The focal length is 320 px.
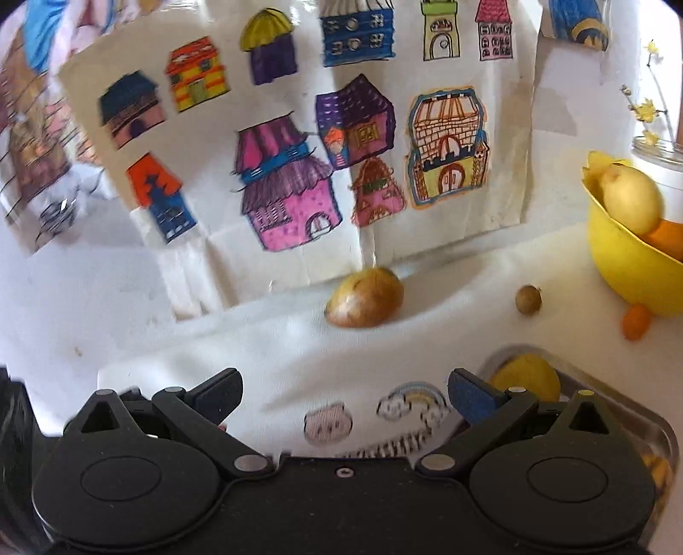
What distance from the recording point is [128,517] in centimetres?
3.3

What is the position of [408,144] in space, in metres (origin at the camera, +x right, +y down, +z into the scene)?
(0.051, -0.119, 0.232)

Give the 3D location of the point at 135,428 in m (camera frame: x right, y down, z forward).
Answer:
(-0.048, 0.031, 0.057)

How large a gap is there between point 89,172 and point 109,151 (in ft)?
0.127

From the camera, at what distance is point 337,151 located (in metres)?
0.221

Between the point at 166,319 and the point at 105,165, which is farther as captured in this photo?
the point at 166,319

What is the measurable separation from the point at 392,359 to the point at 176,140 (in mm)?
245

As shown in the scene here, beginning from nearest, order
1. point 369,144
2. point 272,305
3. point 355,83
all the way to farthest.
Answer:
point 355,83
point 369,144
point 272,305

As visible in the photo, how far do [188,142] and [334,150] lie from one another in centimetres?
10.9

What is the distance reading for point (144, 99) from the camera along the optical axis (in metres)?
0.156

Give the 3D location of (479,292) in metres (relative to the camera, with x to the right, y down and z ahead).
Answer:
(0.132, -0.002, 0.295)

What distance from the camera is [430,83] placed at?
0.656 ft

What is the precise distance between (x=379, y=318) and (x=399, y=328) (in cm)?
3.0

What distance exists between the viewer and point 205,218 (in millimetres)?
240

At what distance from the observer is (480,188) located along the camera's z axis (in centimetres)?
27.0

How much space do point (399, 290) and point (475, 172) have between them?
129 millimetres

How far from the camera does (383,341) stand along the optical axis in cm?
28.1

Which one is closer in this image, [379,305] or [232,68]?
[232,68]

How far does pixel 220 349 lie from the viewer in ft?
1.006

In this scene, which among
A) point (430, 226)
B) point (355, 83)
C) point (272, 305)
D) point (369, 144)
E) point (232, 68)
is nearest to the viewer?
point (232, 68)

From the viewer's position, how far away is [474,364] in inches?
9.63

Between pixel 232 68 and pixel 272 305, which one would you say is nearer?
pixel 232 68

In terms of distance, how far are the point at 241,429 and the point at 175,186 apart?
205mm
